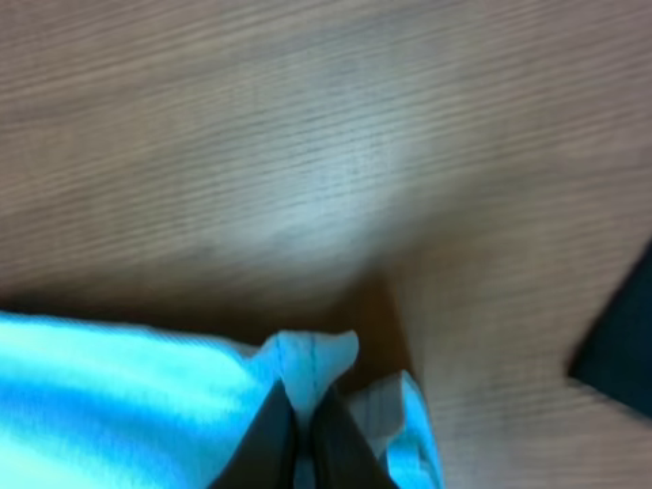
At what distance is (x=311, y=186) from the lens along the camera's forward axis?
0.21m

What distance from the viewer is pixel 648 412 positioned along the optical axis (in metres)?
0.20

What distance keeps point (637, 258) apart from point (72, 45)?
28.7 centimetres

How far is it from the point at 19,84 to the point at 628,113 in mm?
293

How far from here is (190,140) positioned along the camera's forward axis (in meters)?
0.21

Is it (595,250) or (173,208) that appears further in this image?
(173,208)

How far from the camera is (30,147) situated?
8.86 inches

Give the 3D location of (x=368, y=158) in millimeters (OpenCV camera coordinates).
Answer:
(20, -40, 205)

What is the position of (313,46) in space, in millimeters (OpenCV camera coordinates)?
(-6, -92, 203)

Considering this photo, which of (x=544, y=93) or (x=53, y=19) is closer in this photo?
(x=544, y=93)

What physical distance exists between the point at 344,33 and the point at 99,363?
7.85 inches

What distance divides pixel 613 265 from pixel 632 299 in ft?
0.05

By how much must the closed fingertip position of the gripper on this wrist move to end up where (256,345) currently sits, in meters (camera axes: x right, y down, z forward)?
(-0.030, 0.016, 0.125)

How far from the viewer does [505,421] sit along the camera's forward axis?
21.0 cm

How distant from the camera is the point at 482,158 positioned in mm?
200

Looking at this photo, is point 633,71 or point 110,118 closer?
point 633,71

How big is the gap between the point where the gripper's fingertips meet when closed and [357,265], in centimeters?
12.0

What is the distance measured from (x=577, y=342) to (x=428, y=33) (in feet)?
0.51

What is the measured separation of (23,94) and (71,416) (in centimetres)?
17.0

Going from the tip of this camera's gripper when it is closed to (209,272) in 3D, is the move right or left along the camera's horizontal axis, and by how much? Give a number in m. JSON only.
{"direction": "left", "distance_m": 0.054}

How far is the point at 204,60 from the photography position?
0.21 meters

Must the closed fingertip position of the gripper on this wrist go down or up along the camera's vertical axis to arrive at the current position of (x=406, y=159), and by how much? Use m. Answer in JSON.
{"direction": "up", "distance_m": 0.073}

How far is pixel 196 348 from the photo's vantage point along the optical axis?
0.21 metres

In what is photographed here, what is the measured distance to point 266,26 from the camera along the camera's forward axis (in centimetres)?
20.5

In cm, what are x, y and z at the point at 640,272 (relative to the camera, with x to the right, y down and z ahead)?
(13.5, 1.2, 19.6)
